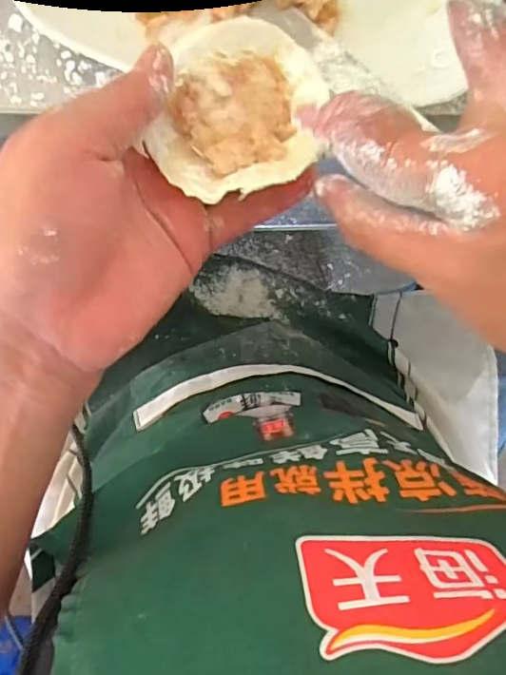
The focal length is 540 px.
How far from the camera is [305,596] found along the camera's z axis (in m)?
0.17

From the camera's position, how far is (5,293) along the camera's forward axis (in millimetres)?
164

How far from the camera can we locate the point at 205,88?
20.6cm

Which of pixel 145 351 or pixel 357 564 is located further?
pixel 145 351

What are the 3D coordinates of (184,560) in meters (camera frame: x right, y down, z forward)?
(-0.024, 0.077, 0.187)

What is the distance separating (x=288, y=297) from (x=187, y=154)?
0.37 m

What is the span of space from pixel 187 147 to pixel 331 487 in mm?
149

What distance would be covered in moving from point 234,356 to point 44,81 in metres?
0.26

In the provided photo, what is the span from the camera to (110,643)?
15.8 cm

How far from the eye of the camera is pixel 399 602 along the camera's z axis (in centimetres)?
16.9

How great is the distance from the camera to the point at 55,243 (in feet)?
0.54

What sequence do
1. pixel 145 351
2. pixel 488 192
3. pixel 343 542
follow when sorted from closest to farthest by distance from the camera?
pixel 488 192 → pixel 343 542 → pixel 145 351

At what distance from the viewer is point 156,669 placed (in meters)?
0.15

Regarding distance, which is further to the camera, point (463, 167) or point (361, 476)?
point (361, 476)

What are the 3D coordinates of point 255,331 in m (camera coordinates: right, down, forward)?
(0.002, -0.006, 0.490)

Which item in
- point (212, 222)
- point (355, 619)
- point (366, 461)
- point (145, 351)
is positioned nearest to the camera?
point (355, 619)

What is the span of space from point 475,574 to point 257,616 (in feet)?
0.24

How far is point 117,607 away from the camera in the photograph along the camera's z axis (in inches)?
6.73

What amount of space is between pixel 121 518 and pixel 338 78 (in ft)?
0.77

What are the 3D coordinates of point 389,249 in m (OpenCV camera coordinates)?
(0.046, -0.030, 0.182)

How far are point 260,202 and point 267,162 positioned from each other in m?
0.02

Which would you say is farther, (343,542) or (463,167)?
(343,542)

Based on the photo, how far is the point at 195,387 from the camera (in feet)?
1.30
